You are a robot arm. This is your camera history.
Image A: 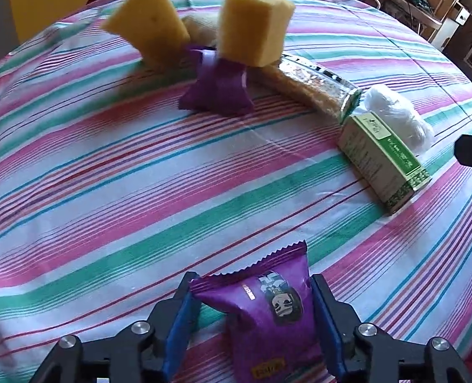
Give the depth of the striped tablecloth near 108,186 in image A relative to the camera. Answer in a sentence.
The distance from the camera to the striped tablecloth near 108,186 in image A comes out to 5.9 inches.
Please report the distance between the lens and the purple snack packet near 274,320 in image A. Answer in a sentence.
The purple snack packet near 274,320 in image A is at a depth of 3.7 inches.
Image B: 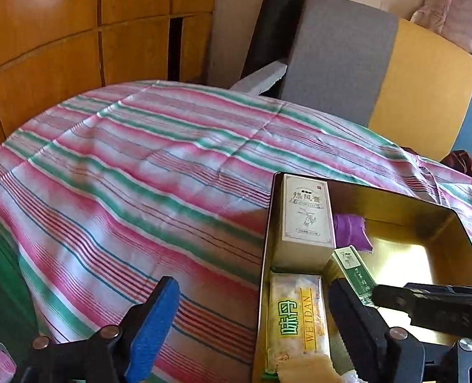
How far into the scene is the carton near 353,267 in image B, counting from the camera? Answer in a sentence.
In camera coordinates, the carton near 353,267 in image B has a depth of 8.7 inches.
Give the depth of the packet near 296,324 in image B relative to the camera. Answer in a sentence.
From where the picture was taken, the packet near 296,324 in image B is about 7.2 inches away.
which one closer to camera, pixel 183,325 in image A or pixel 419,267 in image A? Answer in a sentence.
Comparing how far pixel 183,325 in image A and pixel 419,267 in image A are from the camera, the nearer is pixel 183,325 in image A.
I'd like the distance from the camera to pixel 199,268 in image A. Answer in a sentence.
Pixel 199,268 in image A lies at roughly 5.1 inches from the camera.
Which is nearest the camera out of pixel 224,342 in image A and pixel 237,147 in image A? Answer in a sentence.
Between pixel 224,342 in image A and pixel 237,147 in image A, the one more in the foreground is pixel 224,342 in image A.
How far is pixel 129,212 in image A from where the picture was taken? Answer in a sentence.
Along the camera's viewing axis, pixel 129,212 in image A is 5.6 inches out.
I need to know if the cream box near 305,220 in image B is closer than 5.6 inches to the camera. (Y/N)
N
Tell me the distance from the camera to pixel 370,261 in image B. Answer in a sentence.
The estimated depth of pixel 370,261 in image B from the camera is 10.4 inches.
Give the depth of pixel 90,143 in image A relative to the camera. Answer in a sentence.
From where the picture was taken, pixel 90,143 in image A is about 6.5 inches away.
